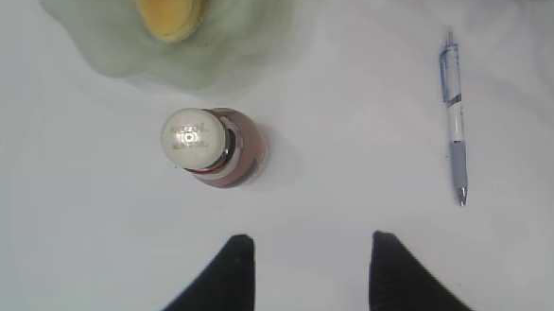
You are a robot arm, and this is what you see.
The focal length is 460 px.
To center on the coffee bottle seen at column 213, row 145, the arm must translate left.
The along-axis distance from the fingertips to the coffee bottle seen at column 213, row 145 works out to 0.125 m.
